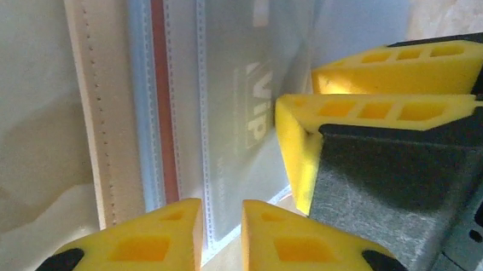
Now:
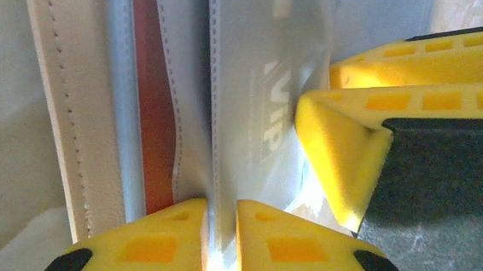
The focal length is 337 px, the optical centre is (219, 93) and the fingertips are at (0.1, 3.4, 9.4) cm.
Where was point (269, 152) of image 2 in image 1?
[254, 140]
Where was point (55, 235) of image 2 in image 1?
[80, 209]
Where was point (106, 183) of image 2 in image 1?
[127, 167]
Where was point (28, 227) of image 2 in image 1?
[59, 200]
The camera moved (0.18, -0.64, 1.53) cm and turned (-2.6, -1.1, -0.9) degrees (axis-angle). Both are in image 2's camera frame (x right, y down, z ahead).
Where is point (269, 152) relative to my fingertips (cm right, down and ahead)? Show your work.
Same point in image 1: (254, 140)
Lens distortion: small
With the camera's turn undone = (254, 140) rotated by (2.6, 1.1, 0.9) degrees = (260, 125)
Disparity in y = 125 − 152 = -27 px
Pixels from centre = 125 − 93 = 32 px
Depth = (focal length × move down − pixels from centre × move ahead) ÷ disparity = (337 × (-0.64) − 32 × 1.53) ÷ (-27) = (-215.68 − 48.96) ÷ (-27) = -264.64 ÷ (-27) = 9.8 cm
Right of the camera = (x − centre x) × depth ÷ focal length = (269 − 219) × 9.8 ÷ 337 = 1.5 cm
Down from the camera = (y − centre y) × depth ÷ focal length = (152 − 93) × 9.8 ÷ 337 = 1.7 cm
From the fingertips = (right, down, depth) − fingertips = (1.5, 1.7, 9.8) − (0.1, 3.4, 9.4) = (1.4, -1.7, 0.4) cm
Between the fingers? maybe
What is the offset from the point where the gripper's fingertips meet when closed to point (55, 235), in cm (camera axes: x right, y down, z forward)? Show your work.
Same point in image 1: (80, 209)
Lens distortion: small
With the camera's turn undone = (80, 209) rotated by (2.6, 1.1, 0.9) degrees = (88, 189)
Disparity in y = 189 − 235 = -46 px
Pixels from centre = 189 − 93 = 96 px
Depth = (focal length × move down − pixels from centre × move ahead) ÷ disparity = (337 × (-0.64) − 96 × 1.53) ÷ (-46) = (-215.68 − 146.88) ÷ (-46) = -362.56 ÷ (-46) = 7.9 cm
Right of the camera = (x − centre x) × depth ÷ focal length = (55 − 219) × 7.9 ÷ 337 = -3.8 cm
Down from the camera = (y − centre y) × depth ÷ focal length = (235 − 93) × 7.9 ÷ 337 = 3.3 cm
From the fingertips = (right, down, depth) − fingertips = (-3.8, 3.3, 7.9) − (0.1, 3.4, 9.4) = (-3.9, -0.1, -1.5) cm
Between the fingers? maybe
